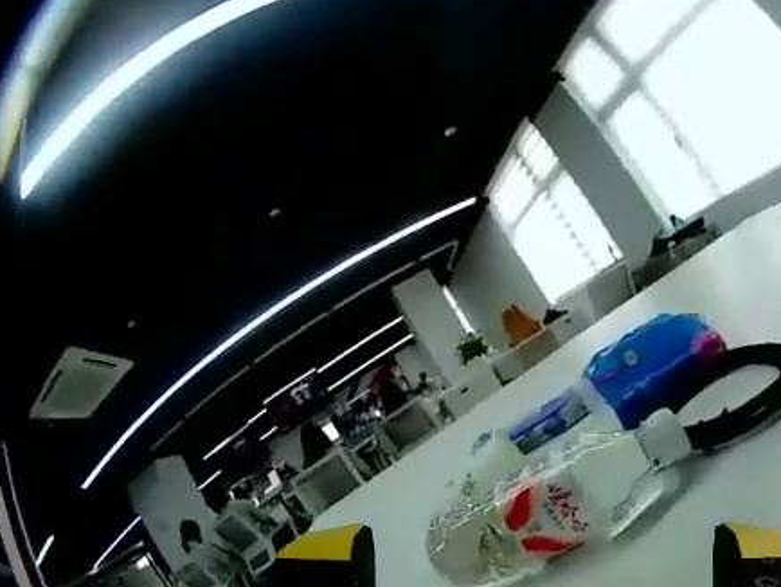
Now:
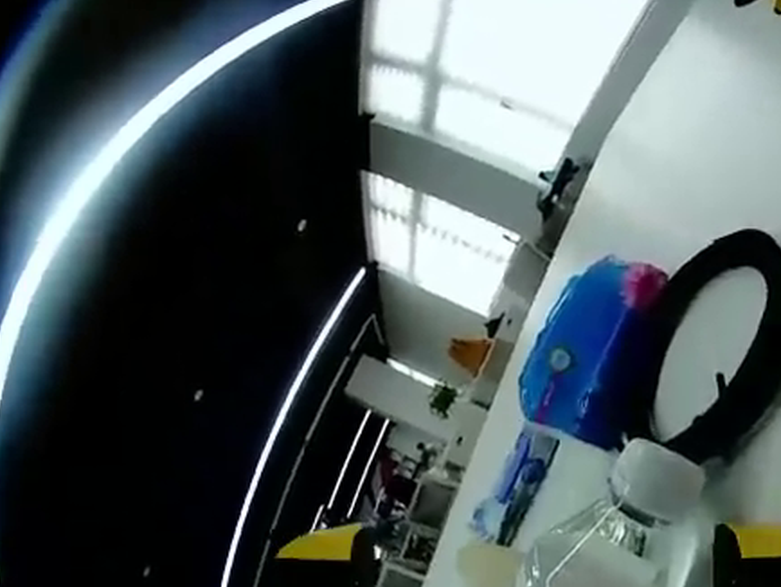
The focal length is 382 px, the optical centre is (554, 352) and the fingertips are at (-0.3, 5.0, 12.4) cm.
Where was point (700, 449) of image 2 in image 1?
[694, 440]
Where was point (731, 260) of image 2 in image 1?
[769, 357]
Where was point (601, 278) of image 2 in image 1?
[685, 325]
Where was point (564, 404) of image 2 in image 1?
[615, 386]
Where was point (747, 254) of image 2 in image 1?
[780, 358]
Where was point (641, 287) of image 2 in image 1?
[707, 345]
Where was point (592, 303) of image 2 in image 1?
[671, 337]
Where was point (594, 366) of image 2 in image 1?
[649, 374]
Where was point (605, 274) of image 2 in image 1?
[688, 324]
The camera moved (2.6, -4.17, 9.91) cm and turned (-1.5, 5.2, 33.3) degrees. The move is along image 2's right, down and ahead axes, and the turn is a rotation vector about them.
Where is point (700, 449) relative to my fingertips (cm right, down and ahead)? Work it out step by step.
Same point in image 1: (694, 440)
Lens distortion: too large to triangulate
Depth ~ 14.7 cm
Right of the camera ~ 6.1 cm
Down from the camera ~ 4.0 cm
From the fingertips = (right, down, depth) - fingertips = (6.1, 4.0, 14.7) - (-0.3, 5.0, 12.4) = (6.4, -1.0, 2.3) cm
If I closed now, would that point be between the fingertips? no
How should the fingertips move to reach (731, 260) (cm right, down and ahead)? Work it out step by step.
Same point in image 1: (769, 357)
Lens distortion: too large to triangulate
Depth ~ 19.5 cm
Right of the camera ~ 10.0 cm
Down from the camera ~ -5.2 cm
From the fingertips = (right, down, depth) - fingertips = (10.0, -5.2, 19.5) - (-0.3, 5.0, 12.4) = (10.3, -10.2, 7.1) cm
If I closed now, would that point be between the fingertips? no
